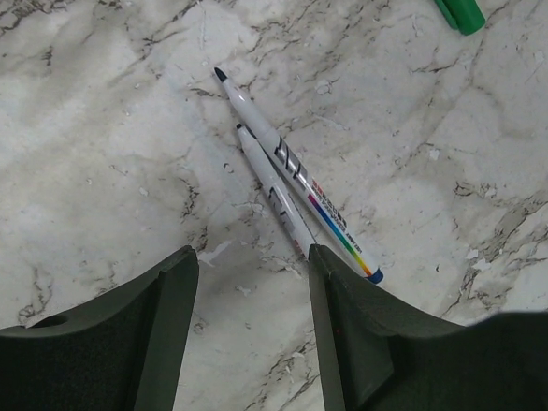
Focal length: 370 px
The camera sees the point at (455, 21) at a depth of 18.6 cm.
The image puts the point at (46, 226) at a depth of 16.0 cm.
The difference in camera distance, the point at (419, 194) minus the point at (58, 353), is 15.3 cm.
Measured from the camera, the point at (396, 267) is 20.7 cm away.
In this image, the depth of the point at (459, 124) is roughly 20.0 cm.
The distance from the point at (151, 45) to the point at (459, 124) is 16.2 cm.
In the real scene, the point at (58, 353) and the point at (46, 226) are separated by 13.3 cm, point to point.
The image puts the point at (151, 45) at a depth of 15.8 cm.
